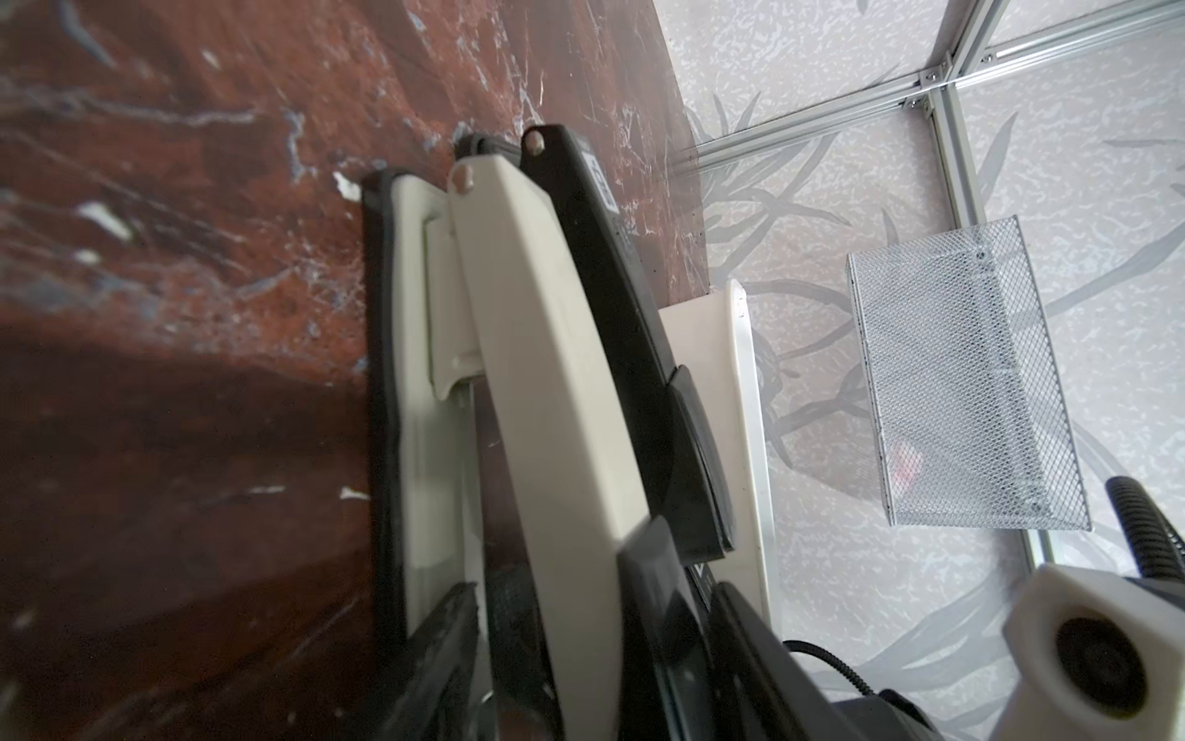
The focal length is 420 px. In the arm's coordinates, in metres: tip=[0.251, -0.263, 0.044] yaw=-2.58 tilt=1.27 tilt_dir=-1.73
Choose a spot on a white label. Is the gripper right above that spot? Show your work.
White label: at (590, 158)
Spot straight below the gripper: (587, 609)
Error right in the image ≈ 0.000 m
Error up in the image ≈ 0.120 m
Image right, in the arm's axes = (cos(yaw), sin(yaw)) = (cos(-2.58), sin(-2.58)) = (-0.846, -0.533)
Image up, in the arm's axes = (-sin(yaw), cos(yaw)) = (0.533, -0.846)
Move = error right · image right + error up · image up = 0.000 · (-0.846, -0.533) + 0.120 · (0.533, -0.846) = (0.064, -0.102) m
New position = tip + move = (0.251, -0.263) + (0.064, -0.102) = (0.315, -0.365) m
Length of the move = √(0.064² + (-0.102)²) = 0.120 m
Lined up (within 0.02 m)? 0.120 ≥ 0.02, so no
